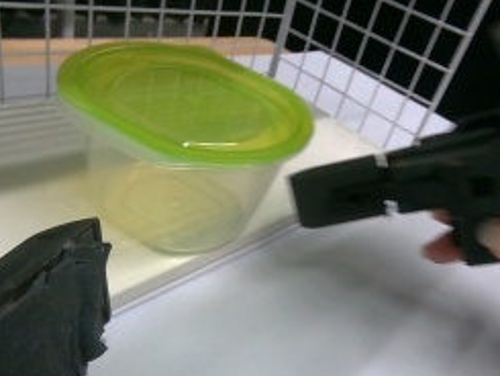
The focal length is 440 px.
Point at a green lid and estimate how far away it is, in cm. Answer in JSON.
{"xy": [190, 105], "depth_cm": 20.5}
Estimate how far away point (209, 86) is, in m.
0.215
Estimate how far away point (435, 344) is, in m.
0.226
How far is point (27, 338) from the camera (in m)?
0.063
